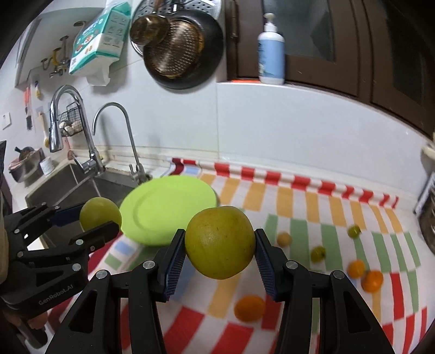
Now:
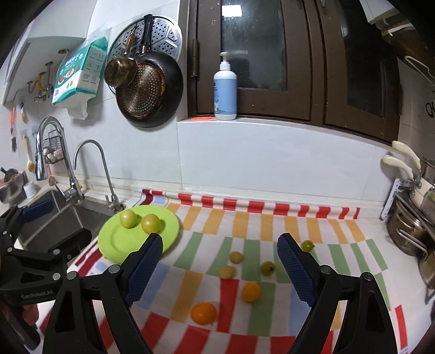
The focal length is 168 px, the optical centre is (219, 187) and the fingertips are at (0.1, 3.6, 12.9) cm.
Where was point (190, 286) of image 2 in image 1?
[232, 273]
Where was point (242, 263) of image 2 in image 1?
[290, 246]
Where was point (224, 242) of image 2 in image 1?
[268, 221]
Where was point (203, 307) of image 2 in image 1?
[247, 300]
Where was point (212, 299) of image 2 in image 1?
[258, 290]
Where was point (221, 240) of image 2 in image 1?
[265, 218]
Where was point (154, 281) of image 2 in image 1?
[187, 266]
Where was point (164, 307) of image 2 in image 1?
[198, 299]
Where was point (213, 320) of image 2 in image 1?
[258, 316]
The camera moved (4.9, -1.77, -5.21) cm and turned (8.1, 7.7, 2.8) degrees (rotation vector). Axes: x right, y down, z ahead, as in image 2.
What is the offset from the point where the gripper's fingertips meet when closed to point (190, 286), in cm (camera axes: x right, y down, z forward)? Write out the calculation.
Same point in image 1: (232, 273)
Lens distortion: too large to triangulate
Depth by eye ≈ 26.6 cm
Right of the camera ≈ -5.3 cm
Down from the camera ≈ 18.1 cm
Offset = (right, down, depth) - fingertips = (-5.3, 18.1, 26.6) - (0.1, 3.6, 12.9) = (-5.4, 14.5, 13.7) cm
Between the fingers? no
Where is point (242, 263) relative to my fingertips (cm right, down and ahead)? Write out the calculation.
Same point in image 1: (290, 246)
Lens distortion: too large to triangulate
Depth by eye ≈ 31.9 cm
Right of the camera ≈ 4.7 cm
Down from the camera ≈ 15.6 cm
Offset = (right, down, depth) - fingertips = (4.7, 15.6, 31.9) - (0.1, 3.6, 12.9) = (4.6, 12.0, 19.0) cm
Between the fingers? no
